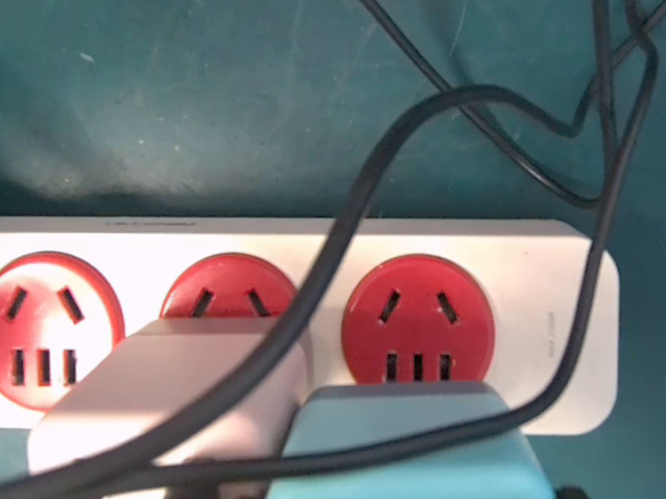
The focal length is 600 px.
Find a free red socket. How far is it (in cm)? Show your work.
Position in the image: (419, 317)
Endpoints: (343, 321), (493, 317)
Size in pixels = √((493 − 343)² + (321 − 317)²) = 150 px
Physical size ≈ 3.6 cm
Depth = focal length × physical size ÷ size in pixels = 600 × 3.6 ÷ 150 = 14.4 cm
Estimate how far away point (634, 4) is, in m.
0.170
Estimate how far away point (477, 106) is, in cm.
17.3
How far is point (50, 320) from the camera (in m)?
0.144
